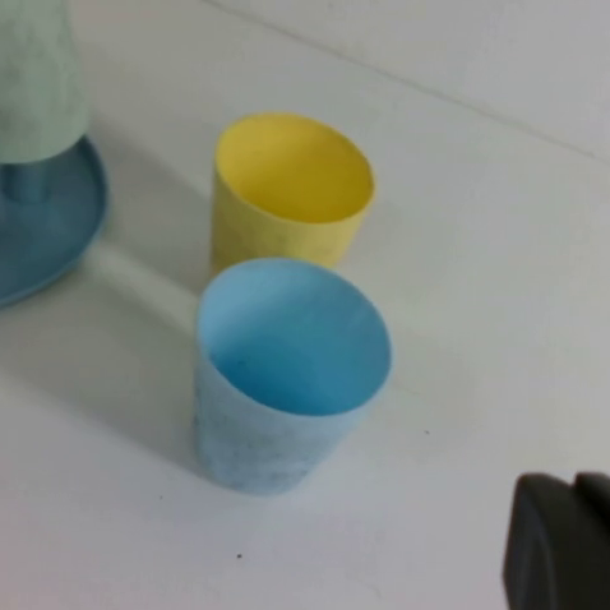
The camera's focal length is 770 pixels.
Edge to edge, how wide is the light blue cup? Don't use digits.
Seventy-four millimetres
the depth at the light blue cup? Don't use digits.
Three hundred forty-seven millimetres
